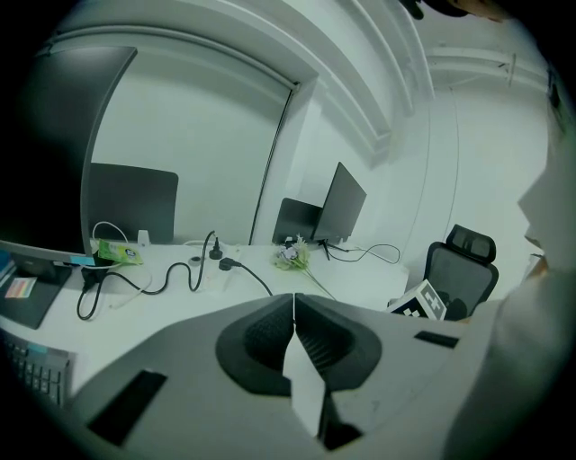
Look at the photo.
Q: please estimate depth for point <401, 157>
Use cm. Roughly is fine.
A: 102 centimeters.
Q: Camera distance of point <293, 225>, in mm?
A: 693 millimeters.
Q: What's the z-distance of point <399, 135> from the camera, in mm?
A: 997 millimeters.
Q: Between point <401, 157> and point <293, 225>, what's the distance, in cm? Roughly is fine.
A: 131 centimeters.
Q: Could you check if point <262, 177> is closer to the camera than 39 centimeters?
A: No.
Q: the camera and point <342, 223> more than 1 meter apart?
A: No.
